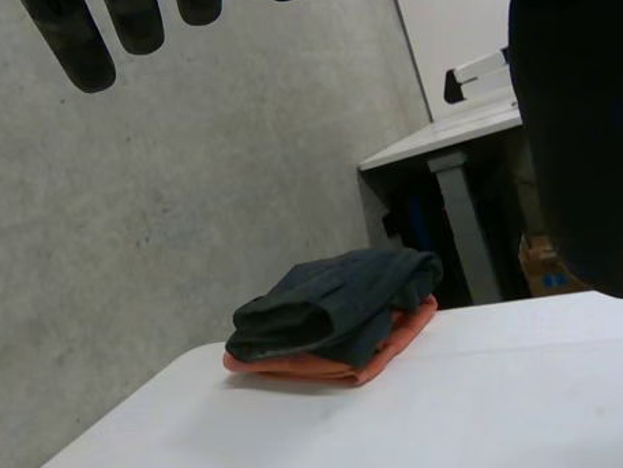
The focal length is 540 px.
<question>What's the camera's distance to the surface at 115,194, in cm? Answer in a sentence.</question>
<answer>The estimated depth of the surface at 115,194 from the camera is 88.3 centimeters.</answer>
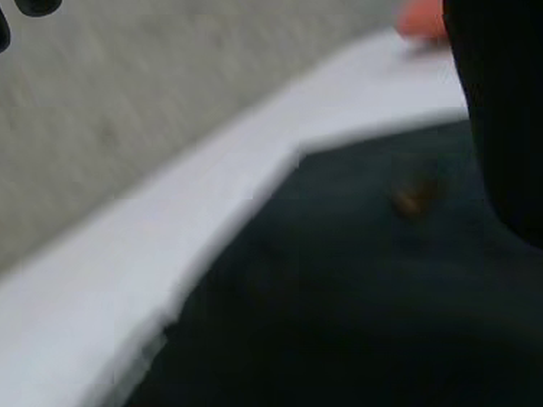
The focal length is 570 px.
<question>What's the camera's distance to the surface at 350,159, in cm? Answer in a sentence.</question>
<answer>The estimated depth of the surface at 350,159 from the camera is 45.7 centimeters.</answer>
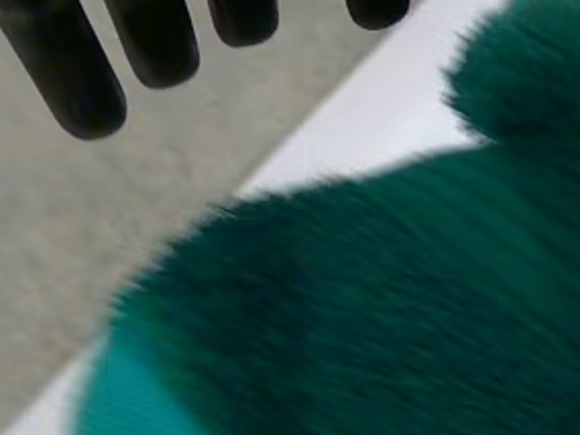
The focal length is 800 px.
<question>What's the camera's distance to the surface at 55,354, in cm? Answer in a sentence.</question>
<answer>The estimated depth of the surface at 55,354 from the camera is 51.1 centimeters.</answer>
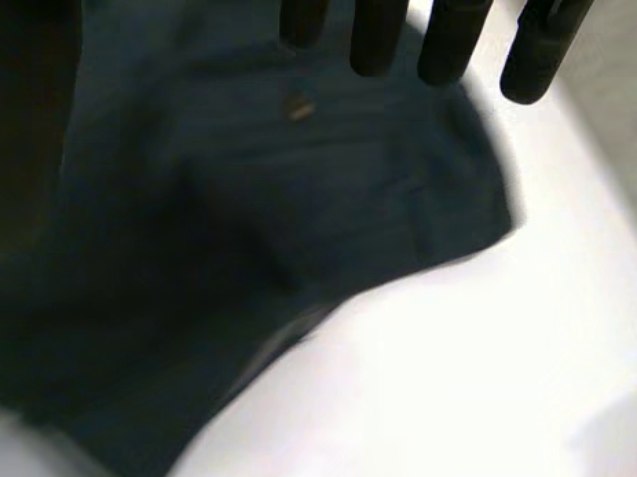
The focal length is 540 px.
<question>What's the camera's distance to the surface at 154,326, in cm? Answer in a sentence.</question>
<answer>The estimated depth of the surface at 154,326 from the camera is 24.8 centimeters.</answer>
